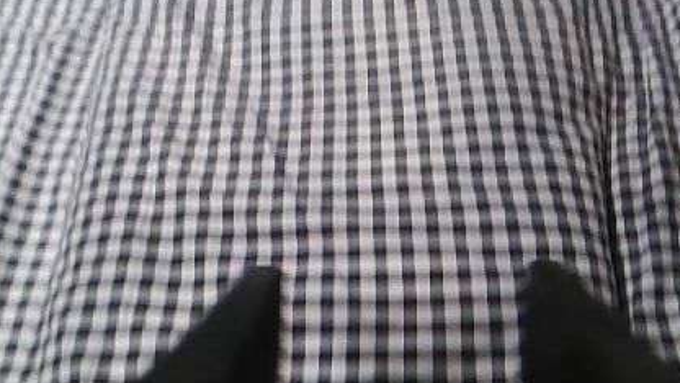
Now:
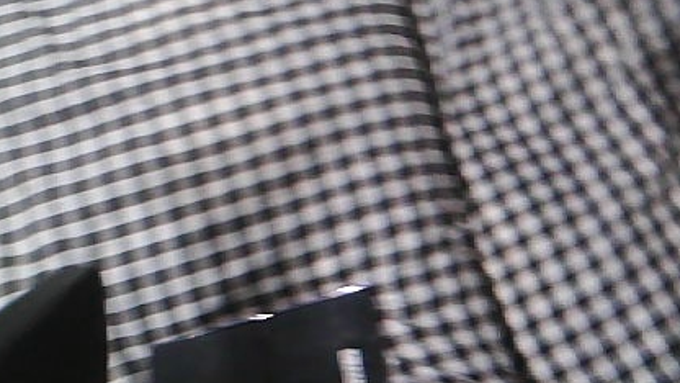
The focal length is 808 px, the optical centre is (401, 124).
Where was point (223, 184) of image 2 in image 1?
[403, 338]
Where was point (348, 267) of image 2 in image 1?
out of view
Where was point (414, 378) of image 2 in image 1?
out of view
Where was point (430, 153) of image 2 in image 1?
hidden
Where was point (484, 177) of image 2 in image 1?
out of view
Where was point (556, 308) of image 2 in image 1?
out of view
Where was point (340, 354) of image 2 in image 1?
out of view
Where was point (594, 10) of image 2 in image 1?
out of view
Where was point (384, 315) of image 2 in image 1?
out of view
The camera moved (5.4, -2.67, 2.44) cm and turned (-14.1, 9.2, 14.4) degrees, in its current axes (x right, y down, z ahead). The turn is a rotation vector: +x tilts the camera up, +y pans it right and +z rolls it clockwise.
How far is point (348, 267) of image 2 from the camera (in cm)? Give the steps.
Match in image 1: out of view, so can't triangulate
Depth ~ 58.4 cm
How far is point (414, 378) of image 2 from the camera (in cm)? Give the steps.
Match in image 1: out of view, so can't triangulate
Depth ~ 55.8 cm
